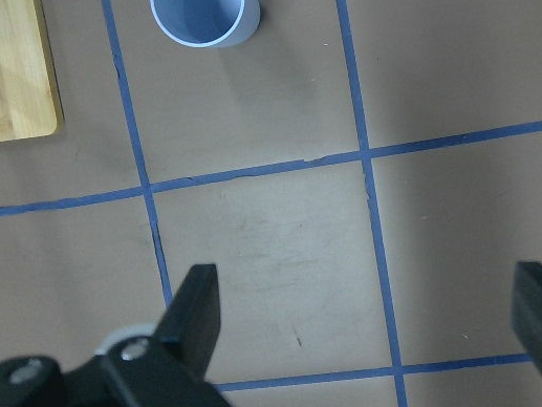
How far forward along the gripper's axis does the cup at pixel [206, 5] sit relative to the gripper's fingertips?
~13.8 inches

what correction lines the end effector up with the cup at pixel [206, 5]? horizontal and vertical
Left 5.5 inches and up 4.5 inches

